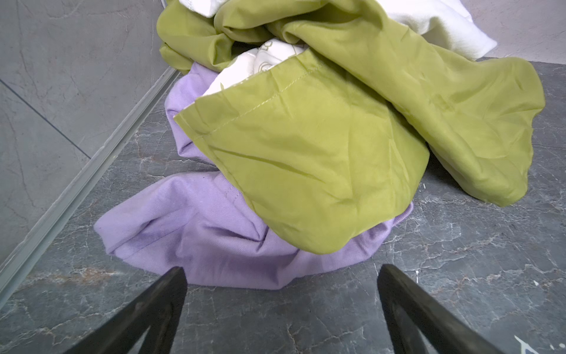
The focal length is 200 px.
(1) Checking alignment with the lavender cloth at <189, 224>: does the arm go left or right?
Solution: Left
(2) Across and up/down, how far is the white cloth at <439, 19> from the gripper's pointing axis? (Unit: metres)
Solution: Right 0.135 metres, up 0.118 metres
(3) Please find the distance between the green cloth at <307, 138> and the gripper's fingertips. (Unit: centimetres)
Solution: 7.1 centimetres
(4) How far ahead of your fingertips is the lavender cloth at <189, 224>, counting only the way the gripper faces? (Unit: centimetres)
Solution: 6.1 centimetres
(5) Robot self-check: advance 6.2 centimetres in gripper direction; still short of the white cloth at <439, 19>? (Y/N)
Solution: Y
